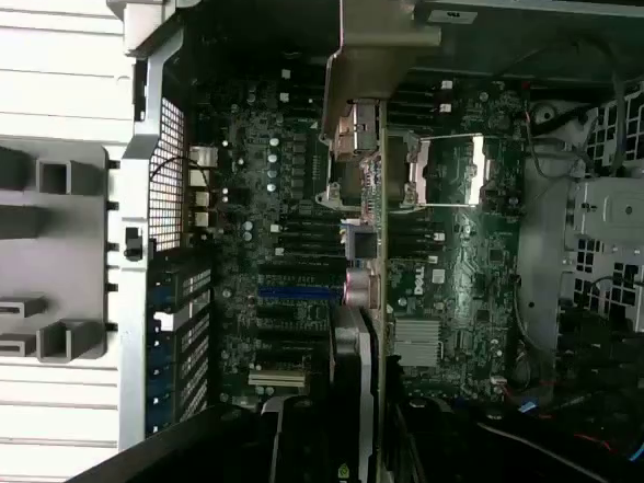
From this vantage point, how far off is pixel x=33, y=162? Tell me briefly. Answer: In camera coordinates, pixel x=33, y=162 has a depth of 40.7 centimeters.
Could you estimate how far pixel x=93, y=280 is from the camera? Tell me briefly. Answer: From where the picture was taken, pixel x=93, y=280 is about 41.4 centimeters away.
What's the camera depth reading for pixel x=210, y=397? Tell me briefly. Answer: In camera coordinates, pixel x=210, y=397 has a depth of 40.9 centimeters.
